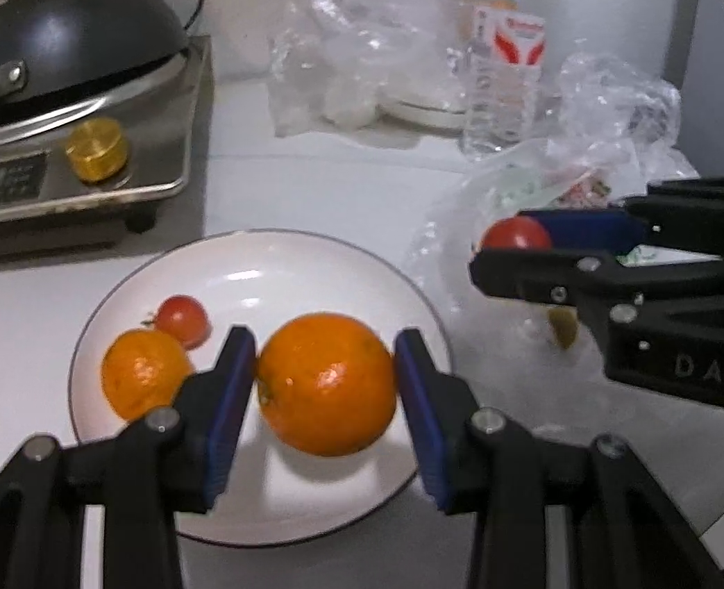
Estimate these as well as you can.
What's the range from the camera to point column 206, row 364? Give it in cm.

About 20.5 centimeters.

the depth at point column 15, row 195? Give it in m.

About 0.201 meters.

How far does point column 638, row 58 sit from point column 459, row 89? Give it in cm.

About 66.6 centimeters.

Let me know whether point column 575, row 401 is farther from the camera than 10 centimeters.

Yes.

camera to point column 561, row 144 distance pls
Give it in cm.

About 30.2 centimeters.

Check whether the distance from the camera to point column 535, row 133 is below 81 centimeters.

Yes.

